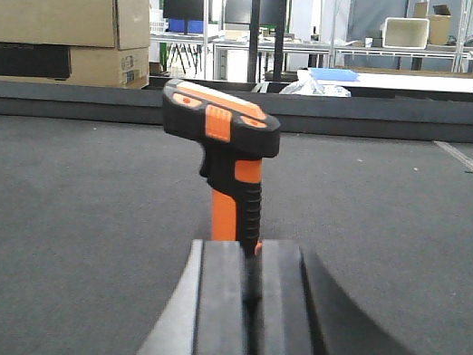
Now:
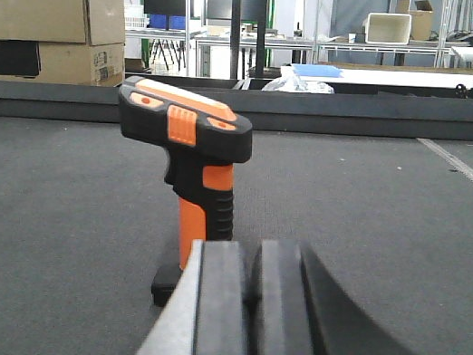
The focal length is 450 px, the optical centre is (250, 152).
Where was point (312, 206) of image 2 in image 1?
[331, 203]
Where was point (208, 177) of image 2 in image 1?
[240, 170]
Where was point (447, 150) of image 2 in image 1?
[463, 153]
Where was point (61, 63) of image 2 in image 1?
[90, 67]
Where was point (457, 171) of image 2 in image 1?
[472, 173]
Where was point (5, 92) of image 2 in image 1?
[38, 94]
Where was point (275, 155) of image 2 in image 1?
[294, 155]
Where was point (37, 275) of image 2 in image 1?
[80, 260]
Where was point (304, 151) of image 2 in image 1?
[323, 152]
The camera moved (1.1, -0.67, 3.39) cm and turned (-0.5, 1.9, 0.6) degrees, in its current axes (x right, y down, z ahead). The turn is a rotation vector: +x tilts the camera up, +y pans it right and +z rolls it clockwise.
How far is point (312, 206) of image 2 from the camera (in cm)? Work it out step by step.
In image 1: (331, 203)
Lens distortion: small
Corrected for the turn = (331, 203) rotated by (0.5, -1.9, -0.6) degrees = (316, 198)
Parallax in y = 198 − 206 = -8 px, too small to triangulate
Depth by eye ≈ 59.1 cm
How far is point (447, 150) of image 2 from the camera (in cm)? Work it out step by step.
In image 1: (463, 153)
Lens distortion: small
Corrected for the turn = (463, 153) rotated by (0.5, -1.9, -0.6) degrees = (445, 147)
Parallax in y = 147 − 150 = -3 px, too small to triangulate
Depth by eye ≈ 85.3 cm
